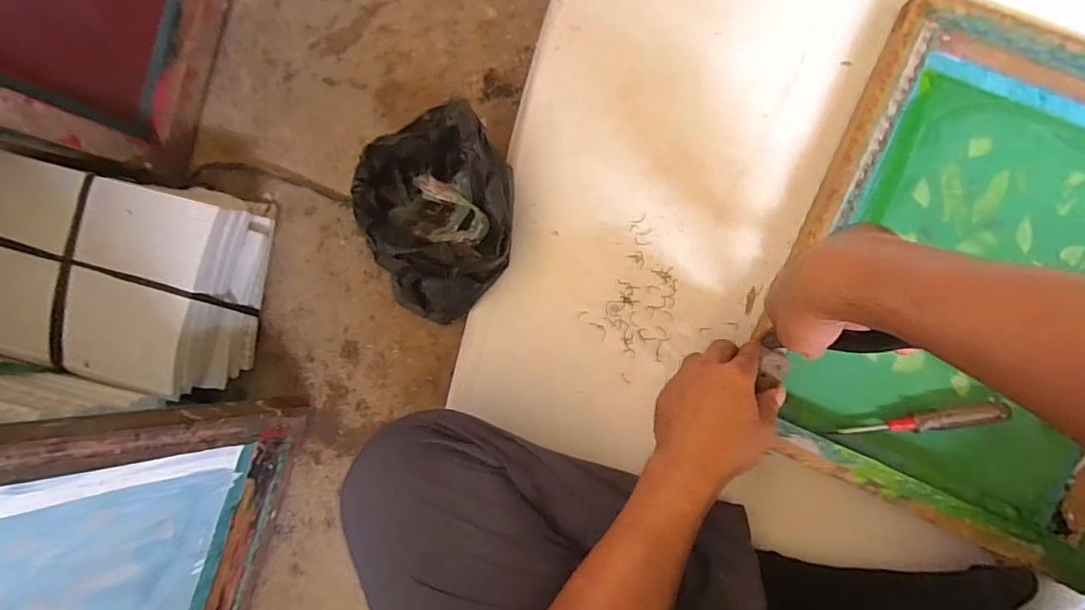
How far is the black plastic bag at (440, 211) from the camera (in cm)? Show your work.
Opposite edges: (379, 136), (473, 307)
Physical span ≈ 20.0 cm
Apparent span = √((473 − 379)² + (307 − 136)²) = 195 px
Focal length ≈ 510 px
Depth = focal length × physical span ÷ apparent span = 510 × 20.0 ÷ 195 = 52.3 cm
